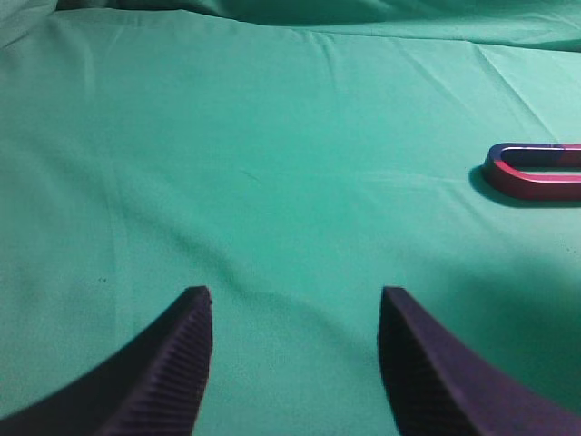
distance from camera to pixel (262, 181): 32.4 cm
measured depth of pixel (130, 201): 29.5 cm
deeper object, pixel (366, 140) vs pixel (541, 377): pixel (366, 140)
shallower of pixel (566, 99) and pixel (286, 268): pixel (286, 268)
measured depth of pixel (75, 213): 28.2 cm
